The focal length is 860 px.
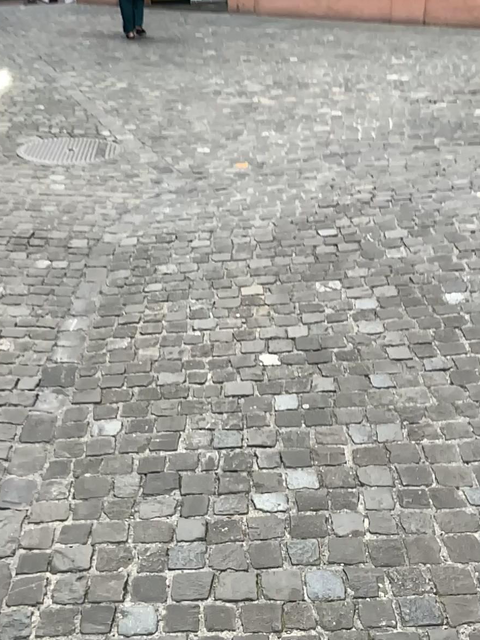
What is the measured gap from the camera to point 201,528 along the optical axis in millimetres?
2264

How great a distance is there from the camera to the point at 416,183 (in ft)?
15.3

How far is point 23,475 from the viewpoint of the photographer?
250cm

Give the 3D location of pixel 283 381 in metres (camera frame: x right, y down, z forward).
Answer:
(0.15, 0.21, 2.94)

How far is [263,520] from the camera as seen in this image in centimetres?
228

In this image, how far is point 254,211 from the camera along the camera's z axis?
4.47 meters

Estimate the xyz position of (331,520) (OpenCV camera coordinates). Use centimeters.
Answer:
(24, 52, 226)

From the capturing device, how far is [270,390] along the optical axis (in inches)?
114

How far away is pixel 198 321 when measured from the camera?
11.2 ft

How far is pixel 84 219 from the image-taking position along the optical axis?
4497mm

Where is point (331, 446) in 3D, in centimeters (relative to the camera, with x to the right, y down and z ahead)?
(27, 38, 257)

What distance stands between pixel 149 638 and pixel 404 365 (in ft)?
4.68

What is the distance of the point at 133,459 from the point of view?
257 centimetres
